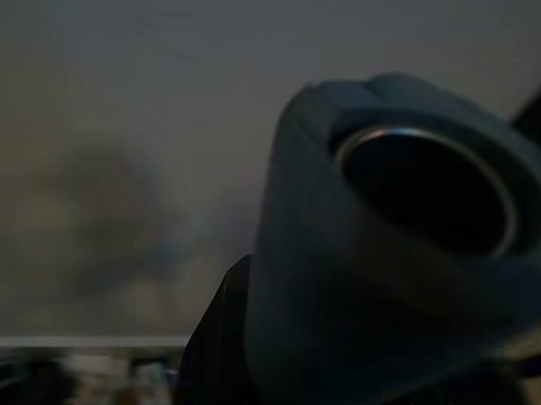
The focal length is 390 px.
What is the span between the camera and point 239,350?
0.068 metres

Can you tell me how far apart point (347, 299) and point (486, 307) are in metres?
0.015

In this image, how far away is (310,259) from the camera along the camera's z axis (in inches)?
1.86

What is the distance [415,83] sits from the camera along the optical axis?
0.242 feet

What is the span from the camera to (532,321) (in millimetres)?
45

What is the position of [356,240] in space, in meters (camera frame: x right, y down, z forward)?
(0.010, 0.004, 0.045)

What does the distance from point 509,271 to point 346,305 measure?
0.069 ft

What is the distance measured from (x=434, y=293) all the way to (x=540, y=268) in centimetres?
1.8

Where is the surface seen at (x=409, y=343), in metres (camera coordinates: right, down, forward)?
(0.016, 0.016, 0.045)

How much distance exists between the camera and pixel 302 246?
0.048 metres

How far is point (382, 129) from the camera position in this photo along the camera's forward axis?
5.8cm

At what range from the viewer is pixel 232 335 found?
70 mm

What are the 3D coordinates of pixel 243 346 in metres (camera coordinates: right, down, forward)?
(-0.005, 0.025, 0.067)

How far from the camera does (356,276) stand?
4.4 cm

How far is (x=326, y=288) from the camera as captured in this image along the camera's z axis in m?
0.046
